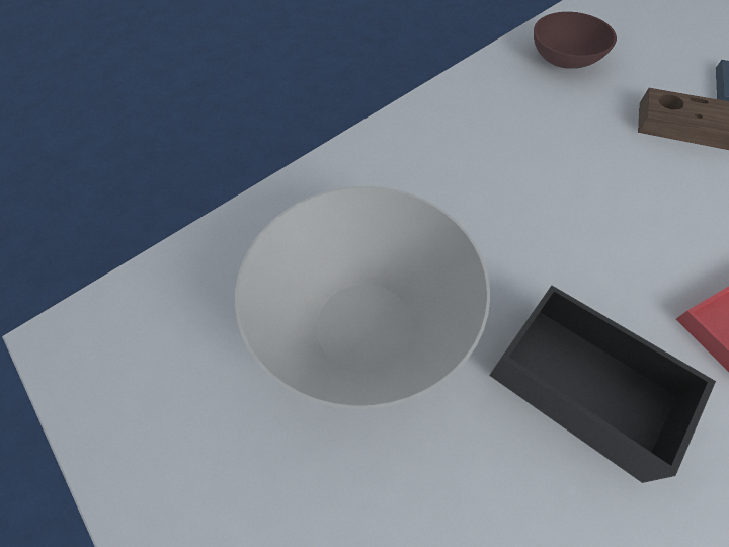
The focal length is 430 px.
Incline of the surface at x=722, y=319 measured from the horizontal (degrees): 0
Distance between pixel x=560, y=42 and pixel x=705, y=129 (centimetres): 21.2
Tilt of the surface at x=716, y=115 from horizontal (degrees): 0
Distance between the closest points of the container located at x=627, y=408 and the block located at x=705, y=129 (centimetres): 26.4
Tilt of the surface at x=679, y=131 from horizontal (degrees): 90
